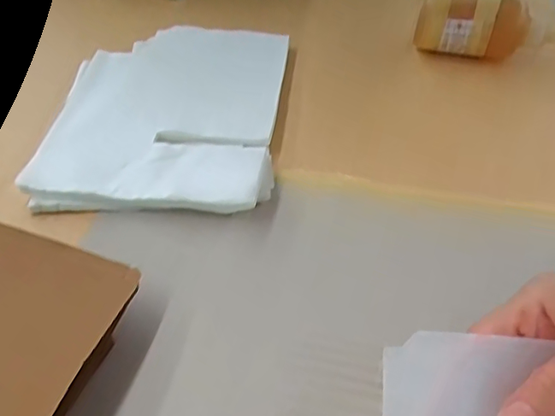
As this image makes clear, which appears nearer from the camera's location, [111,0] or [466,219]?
[466,219]

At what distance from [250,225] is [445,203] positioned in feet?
0.465

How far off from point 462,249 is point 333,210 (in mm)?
92

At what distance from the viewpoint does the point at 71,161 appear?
395 mm

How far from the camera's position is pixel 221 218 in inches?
14.92

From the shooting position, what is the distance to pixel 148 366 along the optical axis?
305 mm

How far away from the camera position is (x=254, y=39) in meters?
0.509

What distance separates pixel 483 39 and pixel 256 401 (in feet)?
1.266

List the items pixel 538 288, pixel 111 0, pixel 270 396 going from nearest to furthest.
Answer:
pixel 538 288
pixel 270 396
pixel 111 0

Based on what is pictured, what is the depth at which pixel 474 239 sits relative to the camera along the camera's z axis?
1.221 ft

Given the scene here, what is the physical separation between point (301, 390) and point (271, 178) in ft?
0.532

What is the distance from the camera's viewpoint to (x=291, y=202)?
391 millimetres

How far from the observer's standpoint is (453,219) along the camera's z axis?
382 mm

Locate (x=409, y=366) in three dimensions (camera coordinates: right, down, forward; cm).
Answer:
(6.4, 7.7, 26.2)

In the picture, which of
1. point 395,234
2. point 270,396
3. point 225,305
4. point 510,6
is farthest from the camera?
point 510,6

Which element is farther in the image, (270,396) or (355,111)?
(355,111)

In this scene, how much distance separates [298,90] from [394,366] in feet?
0.996

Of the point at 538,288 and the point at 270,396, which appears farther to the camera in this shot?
the point at 270,396

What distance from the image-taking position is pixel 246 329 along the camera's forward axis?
1.062 feet

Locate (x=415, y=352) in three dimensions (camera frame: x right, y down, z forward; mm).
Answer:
(67, 71, 262)

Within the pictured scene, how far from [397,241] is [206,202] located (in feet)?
0.444

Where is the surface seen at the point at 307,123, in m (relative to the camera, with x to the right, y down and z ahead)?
(0.027, -0.075, 0.476)

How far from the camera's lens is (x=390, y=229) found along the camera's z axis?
0.377 meters
